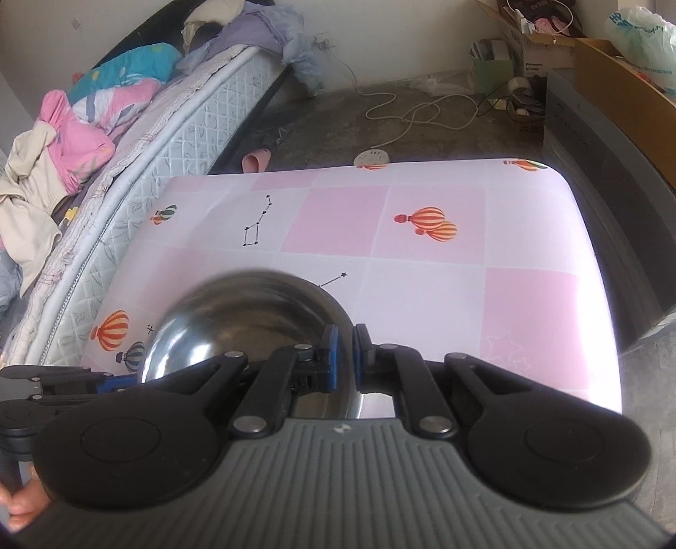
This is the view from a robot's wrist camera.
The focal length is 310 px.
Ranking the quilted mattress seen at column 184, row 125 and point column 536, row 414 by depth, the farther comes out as the quilted mattress seen at column 184, row 125.
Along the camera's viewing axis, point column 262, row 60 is 1098 millimeters out.
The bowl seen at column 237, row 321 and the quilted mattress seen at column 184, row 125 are 844 millimeters apart.
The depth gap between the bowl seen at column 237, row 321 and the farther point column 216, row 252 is 163 millimeters.
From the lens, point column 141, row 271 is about 391 millimeters away.
